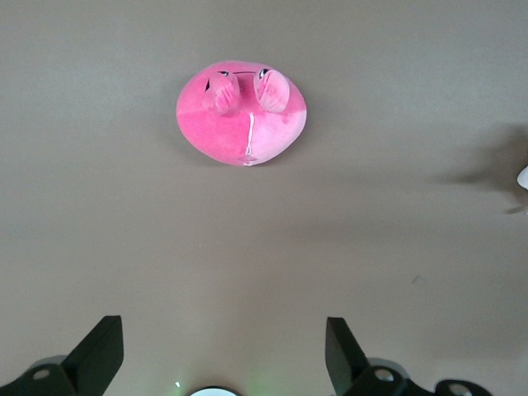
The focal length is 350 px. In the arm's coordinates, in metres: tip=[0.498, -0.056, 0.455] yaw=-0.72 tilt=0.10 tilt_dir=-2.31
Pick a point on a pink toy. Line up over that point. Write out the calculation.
Pink toy: at (239, 112)
Going straight down, the gripper lands at: (240, 193)
Gap right in the image ≈ 0.005 m
Gap up in the image ≈ 0.127 m
Image right, in the arm's axes = (cos(yaw), sin(yaw)) = (cos(-0.72), sin(-0.72)) = (0.752, -0.659)
Image up, in the arm's axes = (-sin(yaw), cos(yaw)) = (0.659, 0.752)
Move = gap right × image right + gap up × image up = 0.005 × (0.752, -0.659) + 0.127 × (0.659, 0.752) = (0.087, 0.092) m
Goal = tip + move = (0.498, -0.056) + (0.087, 0.092) = (0.585, 0.036) m
Distance to move = √(0.087² + 0.092²) = 0.127 m
Already lined up (within 0.02 m)? 0.127 ≥ 0.02, so no
